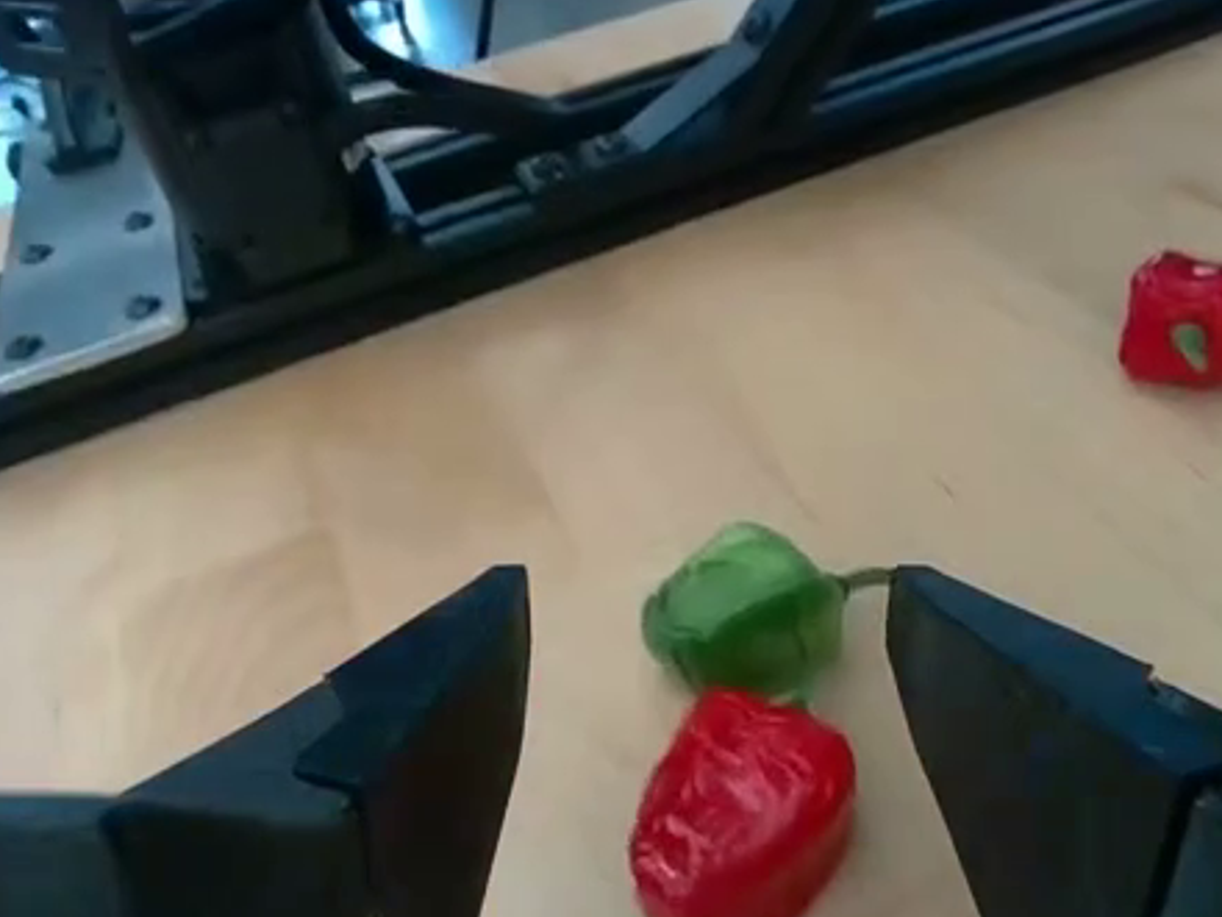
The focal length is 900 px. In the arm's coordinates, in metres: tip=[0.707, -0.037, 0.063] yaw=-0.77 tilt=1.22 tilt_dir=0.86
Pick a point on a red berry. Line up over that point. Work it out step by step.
Red berry: at (745, 815)
Where the gripper would land: (739, 722)
Offset right in the image ~ 0.000 m
Offset up in the image ~ -0.013 m
Image right, in the arm's axes = (cos(yaw), sin(yaw)) = (cos(-0.77), sin(-0.77)) = (0.718, -0.696)
Image up, in the arm's axes = (-sin(yaw), cos(yaw)) = (0.696, 0.718)
Move = offset right * image right + offset up * image up = 0.000 * (0.718, -0.696) + (-0.013) * (0.696, 0.718) = (-0.009, -0.009) m
Target = tip + move = (0.707, -0.037) + (-0.009, -0.009) = (0.698, -0.046) m
Distance to move = sqrt((-0.009)**2 + (-0.009)**2) = 0.013 m
Already lined up (within 0.02 m)? 0.013 < 0.02, so yes
